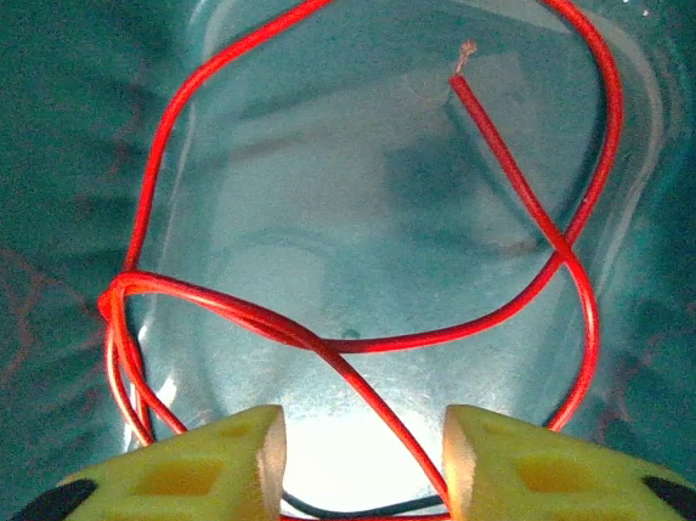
How far are the tips of the gripper jaws from the teal bin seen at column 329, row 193? Answer in m.
0.068 metres
